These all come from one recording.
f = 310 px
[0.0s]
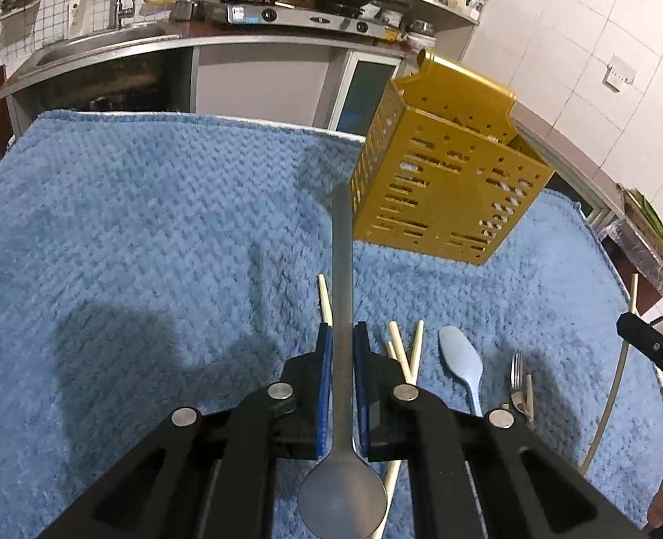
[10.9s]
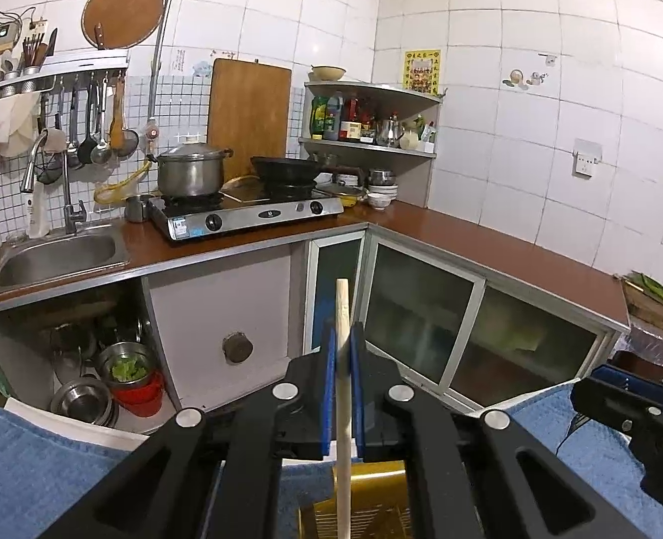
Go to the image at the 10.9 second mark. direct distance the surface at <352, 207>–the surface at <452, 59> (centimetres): 103
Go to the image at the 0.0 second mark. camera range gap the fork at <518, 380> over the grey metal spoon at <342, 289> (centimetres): 9
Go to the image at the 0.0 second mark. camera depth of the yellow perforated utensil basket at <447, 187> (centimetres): 23
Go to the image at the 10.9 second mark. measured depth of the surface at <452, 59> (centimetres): 132
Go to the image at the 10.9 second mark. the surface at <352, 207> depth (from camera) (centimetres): 150
